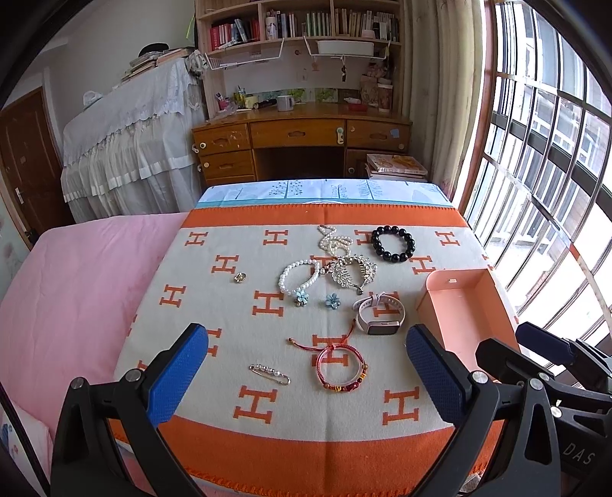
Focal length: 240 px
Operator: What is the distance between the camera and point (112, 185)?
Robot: about 45.0 inches
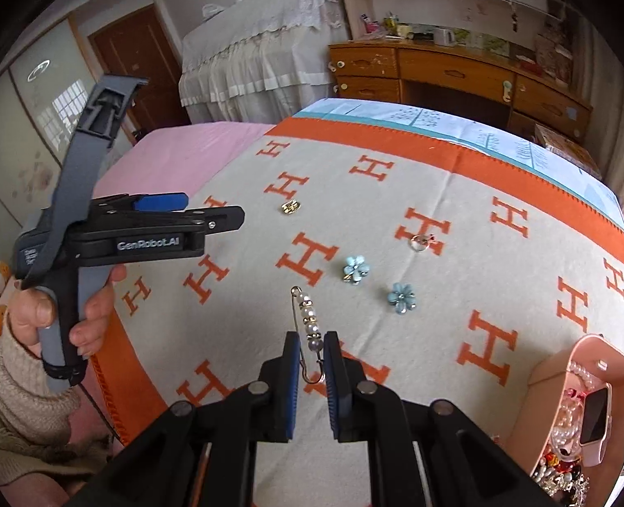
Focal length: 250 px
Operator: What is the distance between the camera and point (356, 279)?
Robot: about 7.5 inches
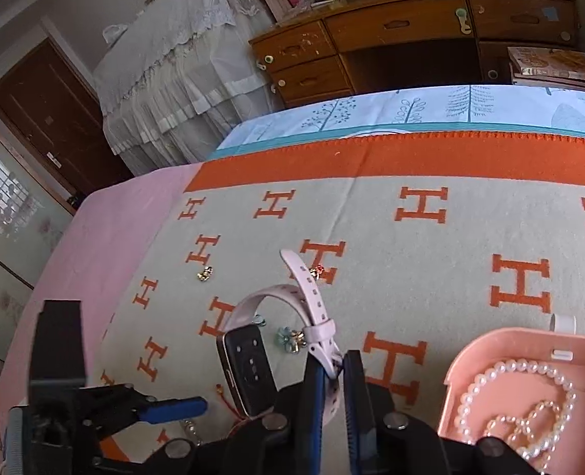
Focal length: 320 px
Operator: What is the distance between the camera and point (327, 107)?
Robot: about 19.1 inches
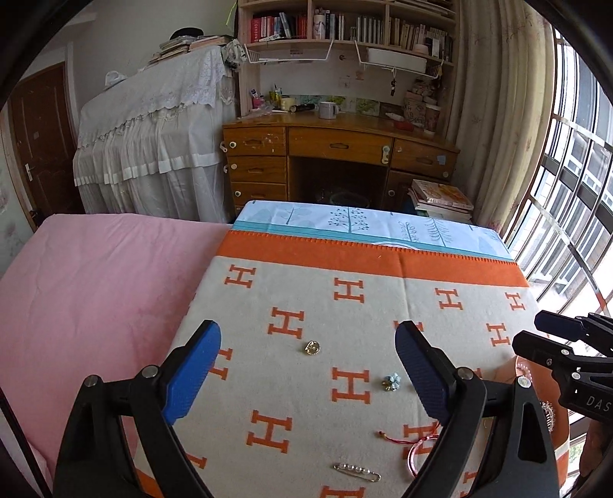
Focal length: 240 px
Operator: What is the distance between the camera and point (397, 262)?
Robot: about 15.6 inches
